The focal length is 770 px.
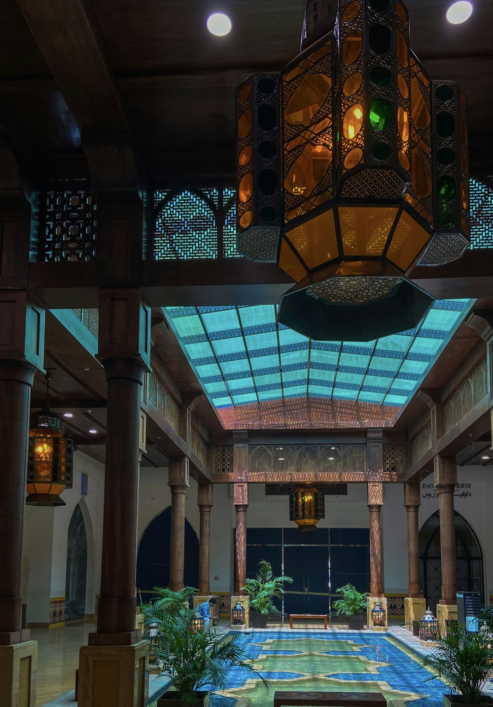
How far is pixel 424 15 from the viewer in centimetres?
526

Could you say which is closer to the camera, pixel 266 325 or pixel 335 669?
pixel 335 669

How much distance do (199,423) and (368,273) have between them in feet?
50.8

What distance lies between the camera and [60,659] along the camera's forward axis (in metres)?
13.1

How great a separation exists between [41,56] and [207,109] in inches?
54.4

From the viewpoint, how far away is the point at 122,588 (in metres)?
6.18

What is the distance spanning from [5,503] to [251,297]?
9.09ft

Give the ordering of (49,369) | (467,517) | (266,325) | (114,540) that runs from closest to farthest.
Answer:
(114,540)
(49,369)
(266,325)
(467,517)

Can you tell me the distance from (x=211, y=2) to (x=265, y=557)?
21.8 m

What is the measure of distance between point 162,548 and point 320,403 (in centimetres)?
812

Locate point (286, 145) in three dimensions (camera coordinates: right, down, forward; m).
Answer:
(0.18, -0.93, 3.44)

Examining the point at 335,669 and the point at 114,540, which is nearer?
the point at 114,540

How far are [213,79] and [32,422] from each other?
541 cm

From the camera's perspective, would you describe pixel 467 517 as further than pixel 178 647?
Yes

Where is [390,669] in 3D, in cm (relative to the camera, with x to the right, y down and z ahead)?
(229, 502, 1220)

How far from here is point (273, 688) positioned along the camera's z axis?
1020 cm

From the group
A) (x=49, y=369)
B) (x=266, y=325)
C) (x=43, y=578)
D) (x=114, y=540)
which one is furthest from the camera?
(x=43, y=578)

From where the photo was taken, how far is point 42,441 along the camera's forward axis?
954 cm

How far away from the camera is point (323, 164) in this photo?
325cm

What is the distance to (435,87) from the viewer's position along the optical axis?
3.66m

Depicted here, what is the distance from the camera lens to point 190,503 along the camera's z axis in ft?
80.8

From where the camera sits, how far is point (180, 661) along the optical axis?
6.78 metres

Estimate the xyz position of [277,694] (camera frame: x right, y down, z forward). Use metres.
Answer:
(0.28, 3.04, 6.86)
